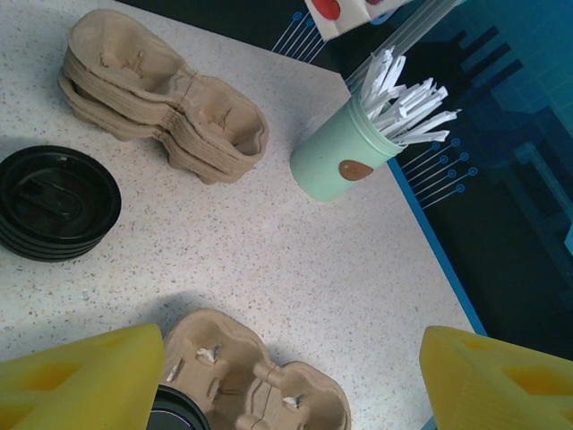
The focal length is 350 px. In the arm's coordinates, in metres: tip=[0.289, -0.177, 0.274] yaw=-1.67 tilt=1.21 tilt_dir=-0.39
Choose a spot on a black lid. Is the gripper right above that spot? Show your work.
Black lid: at (60, 197)
Spot straight below the gripper: (81, 423)
Error right in the picture ≈ -0.077 m
Error up in the picture ≈ 0.155 m
Picture right, in the arm's axes = (cos(yaw), sin(yaw)) = (cos(-1.67), sin(-1.67)) = (-0.099, -0.995)
Picture up, in the arm's axes = (-sin(yaw), cos(yaw)) = (0.995, -0.099)
Move = error right × picture right + error up × picture up = -0.077 × (-0.099, -0.995) + 0.155 × (0.995, -0.099) = (0.162, 0.061) m
New position = tip + move = (0.289, -0.177) + (0.162, 0.061) = (0.451, -0.116) m
Distance to move = √(0.162² + 0.061²) = 0.173 m
Lined up (within 0.02 m)? 0.173 ≥ 0.02, so no
